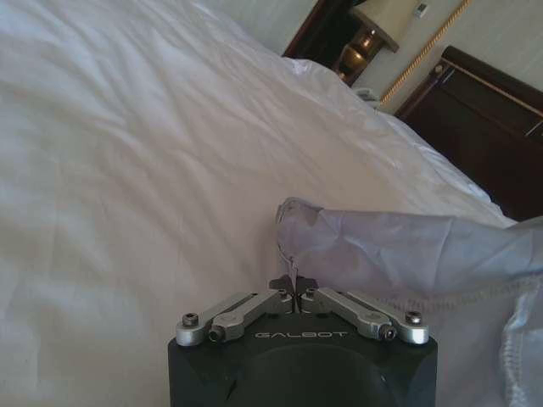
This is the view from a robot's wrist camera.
Input: Estimate how far the point at (61,199) lies from the point at (50,349) in the physical scene. In centimeters, please. Number only.
Output: 8.2
Input: Compute the depth of the point at (13,72) in camera coordinates. In centimeters, please. Number only.
Output: 23.0
Input: Does the point at (489,15) sit beyond the 390 centimeters mark from the camera?
Output: No
Input: From the camera's point of view, which is nearer: the point at (213,288) or the point at (61,199)?
Output: point at (61,199)
